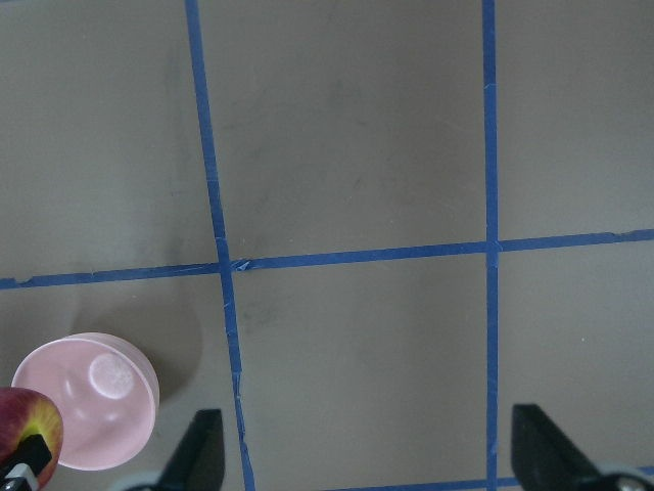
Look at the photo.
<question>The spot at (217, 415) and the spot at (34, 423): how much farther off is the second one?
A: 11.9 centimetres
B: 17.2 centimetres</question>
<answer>B: 17.2 centimetres</answer>
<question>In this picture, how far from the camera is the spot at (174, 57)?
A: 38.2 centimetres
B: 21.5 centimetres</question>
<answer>A: 38.2 centimetres</answer>
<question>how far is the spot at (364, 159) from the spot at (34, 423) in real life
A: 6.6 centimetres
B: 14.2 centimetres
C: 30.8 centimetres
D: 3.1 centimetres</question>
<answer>C: 30.8 centimetres</answer>
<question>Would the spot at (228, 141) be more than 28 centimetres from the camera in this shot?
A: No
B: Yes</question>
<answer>B: Yes</answer>
